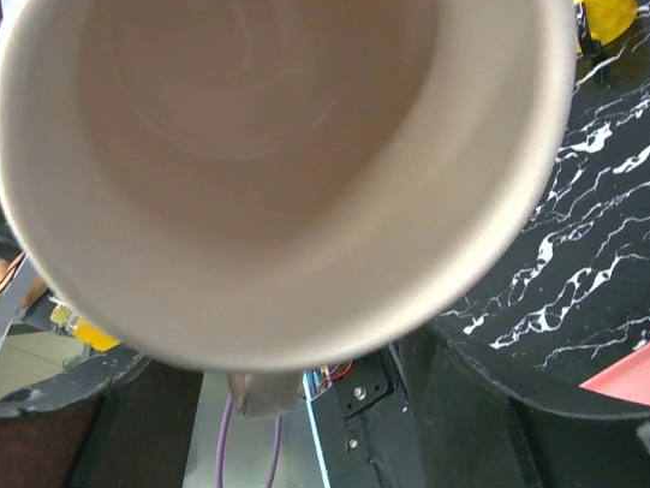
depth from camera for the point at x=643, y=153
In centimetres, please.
47.4 cm
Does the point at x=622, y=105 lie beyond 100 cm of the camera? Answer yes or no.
No
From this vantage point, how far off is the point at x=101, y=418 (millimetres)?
72 mm
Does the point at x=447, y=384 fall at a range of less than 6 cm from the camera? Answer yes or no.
No
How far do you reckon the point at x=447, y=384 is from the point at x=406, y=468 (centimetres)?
41.3 cm
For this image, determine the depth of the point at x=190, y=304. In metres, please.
0.083 m
